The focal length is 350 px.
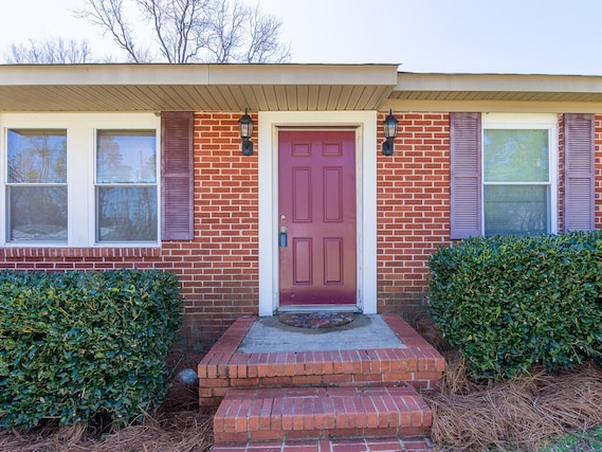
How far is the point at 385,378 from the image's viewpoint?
2561mm

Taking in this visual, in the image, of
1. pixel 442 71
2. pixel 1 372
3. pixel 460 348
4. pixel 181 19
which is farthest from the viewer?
pixel 181 19

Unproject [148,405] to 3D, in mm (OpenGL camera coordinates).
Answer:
(-1078, -1275, -2534)

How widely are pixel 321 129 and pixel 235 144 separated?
0.95m

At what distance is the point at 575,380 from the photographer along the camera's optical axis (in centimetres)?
263

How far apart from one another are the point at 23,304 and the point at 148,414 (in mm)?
1113

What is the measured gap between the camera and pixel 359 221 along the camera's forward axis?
12.7 feet

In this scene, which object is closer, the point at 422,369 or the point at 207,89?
the point at 422,369

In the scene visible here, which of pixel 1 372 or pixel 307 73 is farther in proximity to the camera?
pixel 307 73

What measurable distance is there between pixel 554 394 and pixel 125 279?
3279 millimetres

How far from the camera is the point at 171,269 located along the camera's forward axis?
149 inches

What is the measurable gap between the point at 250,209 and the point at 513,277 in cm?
251

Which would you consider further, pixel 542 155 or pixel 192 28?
pixel 192 28

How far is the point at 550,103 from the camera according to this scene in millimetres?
3678

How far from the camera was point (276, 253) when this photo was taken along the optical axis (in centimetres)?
391

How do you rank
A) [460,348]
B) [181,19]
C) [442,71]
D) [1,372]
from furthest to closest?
[181,19]
[442,71]
[460,348]
[1,372]

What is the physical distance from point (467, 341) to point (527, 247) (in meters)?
0.86

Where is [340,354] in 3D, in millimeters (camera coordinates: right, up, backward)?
(300, -976, -2684)

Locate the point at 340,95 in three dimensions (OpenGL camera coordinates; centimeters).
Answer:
(38, 124, -336)

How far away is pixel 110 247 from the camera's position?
12.4 ft

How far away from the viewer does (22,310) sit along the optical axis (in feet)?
7.78

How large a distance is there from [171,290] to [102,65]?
6.65 ft

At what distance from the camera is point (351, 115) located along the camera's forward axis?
12.4ft
